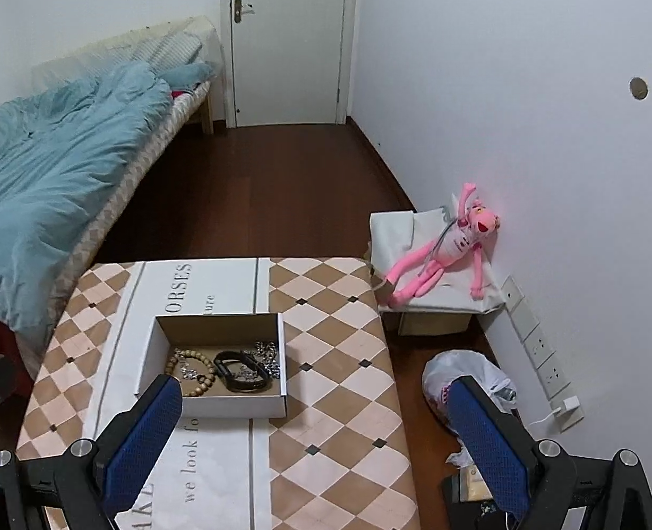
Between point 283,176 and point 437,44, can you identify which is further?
point 283,176

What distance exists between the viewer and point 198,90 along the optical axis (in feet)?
5.301

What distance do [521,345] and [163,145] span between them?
1427mm

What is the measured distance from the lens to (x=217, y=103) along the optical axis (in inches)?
85.30

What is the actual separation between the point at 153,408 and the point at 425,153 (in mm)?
1365

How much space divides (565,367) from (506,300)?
0.926 feet

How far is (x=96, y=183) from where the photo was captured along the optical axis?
0.656 meters

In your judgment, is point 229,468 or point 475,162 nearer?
point 229,468

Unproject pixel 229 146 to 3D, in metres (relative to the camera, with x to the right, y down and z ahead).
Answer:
(-0.643, -0.807, 2.055)

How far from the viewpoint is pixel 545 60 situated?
53.6cm

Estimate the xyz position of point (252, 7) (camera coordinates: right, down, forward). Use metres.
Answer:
(-0.479, -1.791, 1.700)

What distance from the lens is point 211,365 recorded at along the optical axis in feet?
1.371

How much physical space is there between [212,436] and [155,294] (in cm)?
27.7

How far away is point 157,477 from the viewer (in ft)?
0.972

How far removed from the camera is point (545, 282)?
26.21 inches

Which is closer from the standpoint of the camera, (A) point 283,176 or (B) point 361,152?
(A) point 283,176

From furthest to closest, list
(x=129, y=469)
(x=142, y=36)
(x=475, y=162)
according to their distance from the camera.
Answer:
(x=142, y=36)
(x=475, y=162)
(x=129, y=469)

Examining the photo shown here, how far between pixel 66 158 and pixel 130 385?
72.1cm

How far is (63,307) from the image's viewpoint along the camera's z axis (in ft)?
1.751

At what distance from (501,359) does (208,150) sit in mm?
2046

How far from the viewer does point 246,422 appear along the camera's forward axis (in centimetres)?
36.9

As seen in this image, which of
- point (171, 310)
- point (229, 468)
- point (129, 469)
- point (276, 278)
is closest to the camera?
point (129, 469)

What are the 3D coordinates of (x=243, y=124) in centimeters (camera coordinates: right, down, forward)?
(-62.7, -110.8, 233.8)
